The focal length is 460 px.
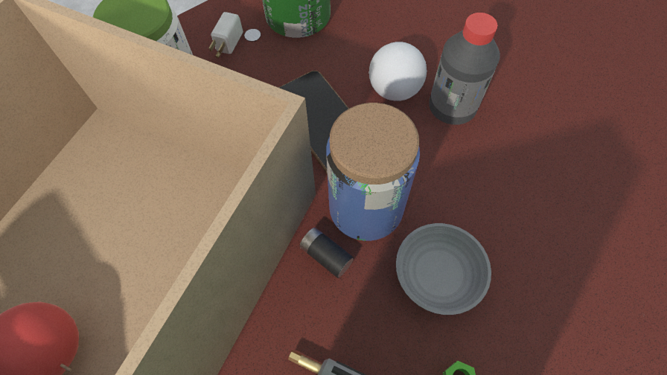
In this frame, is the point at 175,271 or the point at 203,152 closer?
the point at 175,271

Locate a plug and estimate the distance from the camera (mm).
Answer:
(226, 33), 574 mm

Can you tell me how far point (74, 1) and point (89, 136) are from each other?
142.0 cm

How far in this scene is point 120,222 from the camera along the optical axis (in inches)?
19.37

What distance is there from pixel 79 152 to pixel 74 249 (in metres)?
0.120

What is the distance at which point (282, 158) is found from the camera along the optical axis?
1.186 feet

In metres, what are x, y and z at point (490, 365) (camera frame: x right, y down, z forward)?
(0.145, 0.164, 0.425)

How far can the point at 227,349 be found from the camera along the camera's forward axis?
0.423 m

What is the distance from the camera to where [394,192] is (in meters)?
0.384

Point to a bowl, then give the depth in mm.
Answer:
(443, 268), 463 mm

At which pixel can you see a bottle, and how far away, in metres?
(465, 71), 0.467 metres

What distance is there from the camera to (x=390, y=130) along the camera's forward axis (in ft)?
1.240

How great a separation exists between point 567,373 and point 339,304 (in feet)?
0.712

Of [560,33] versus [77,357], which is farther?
[560,33]

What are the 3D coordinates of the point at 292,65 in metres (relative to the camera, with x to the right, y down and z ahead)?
(-0.053, -0.156, 0.591)

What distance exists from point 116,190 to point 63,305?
0.129 metres

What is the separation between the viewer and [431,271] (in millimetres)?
462

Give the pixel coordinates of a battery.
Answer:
(326,252)

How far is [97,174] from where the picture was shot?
519mm

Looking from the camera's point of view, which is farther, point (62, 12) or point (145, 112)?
point (145, 112)

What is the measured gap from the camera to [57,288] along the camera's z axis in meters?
0.461
